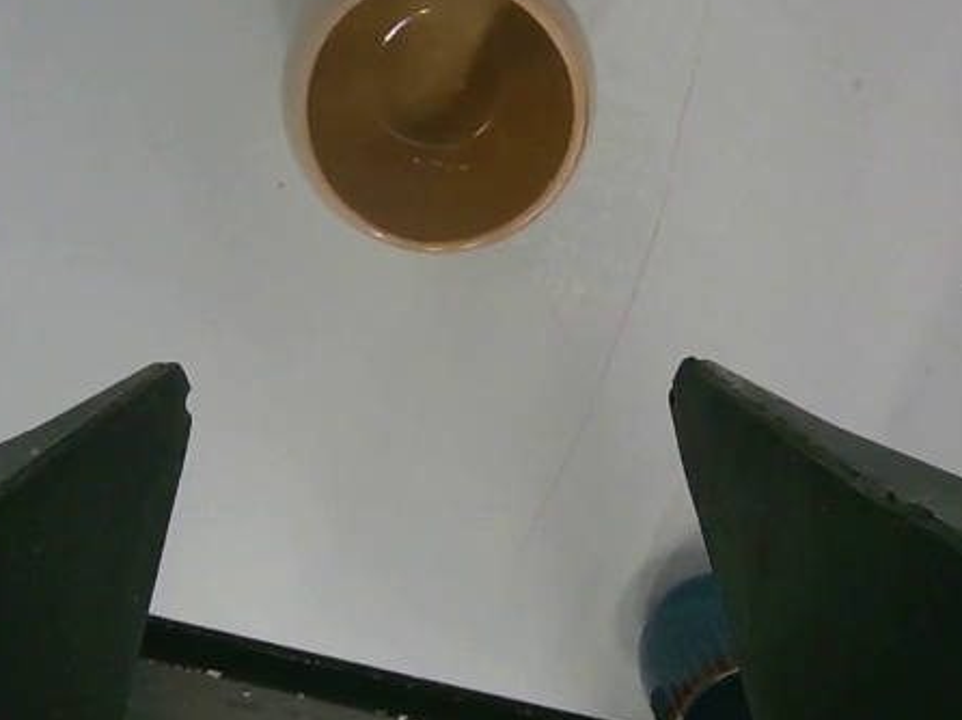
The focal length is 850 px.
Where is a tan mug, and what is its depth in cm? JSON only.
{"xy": [436, 70], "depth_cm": 32.0}
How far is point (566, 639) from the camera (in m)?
0.432
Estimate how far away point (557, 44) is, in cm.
24.1
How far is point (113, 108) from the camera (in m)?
0.329
